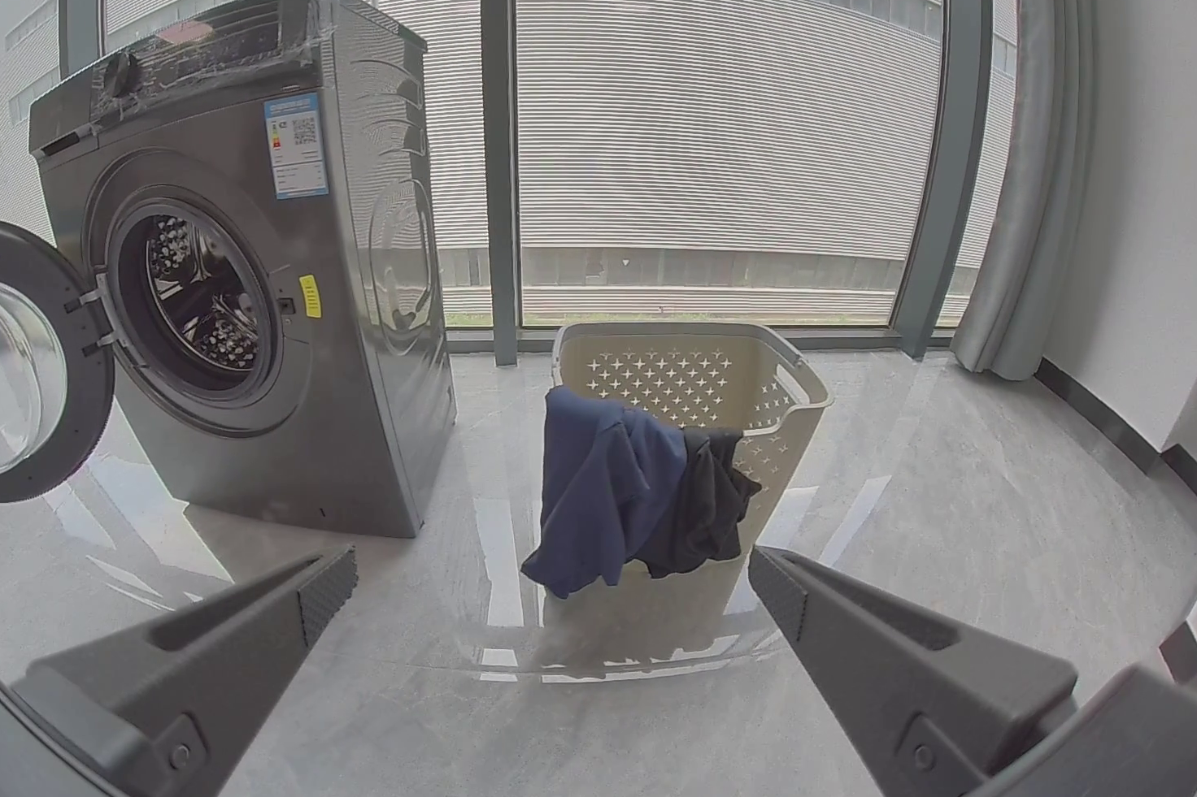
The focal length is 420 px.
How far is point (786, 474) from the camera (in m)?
0.541
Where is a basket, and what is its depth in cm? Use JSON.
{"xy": [706, 375], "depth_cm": 73.0}
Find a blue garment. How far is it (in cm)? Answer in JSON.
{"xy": [614, 462], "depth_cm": 45.4}
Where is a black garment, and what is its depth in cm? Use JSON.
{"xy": [695, 531], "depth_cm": 47.4}
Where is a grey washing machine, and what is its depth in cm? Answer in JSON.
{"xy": [240, 176], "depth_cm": 40.4}
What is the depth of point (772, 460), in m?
0.516
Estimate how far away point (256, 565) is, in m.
0.622
